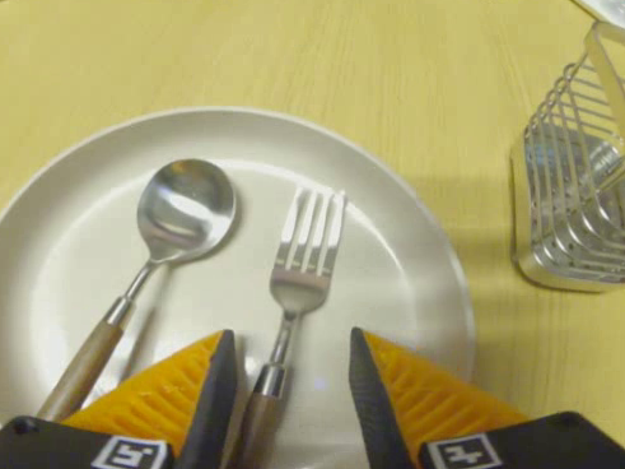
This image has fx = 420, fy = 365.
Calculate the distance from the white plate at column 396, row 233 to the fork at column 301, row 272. ~1.9 in
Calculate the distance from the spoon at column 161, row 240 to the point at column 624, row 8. ~19.4 in
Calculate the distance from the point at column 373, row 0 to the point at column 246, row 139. ~8.2 in
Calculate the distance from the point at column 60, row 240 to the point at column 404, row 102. ~8.9 in
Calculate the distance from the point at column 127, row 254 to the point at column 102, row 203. ~1.4 in
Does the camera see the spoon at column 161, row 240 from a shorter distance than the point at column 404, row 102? yes
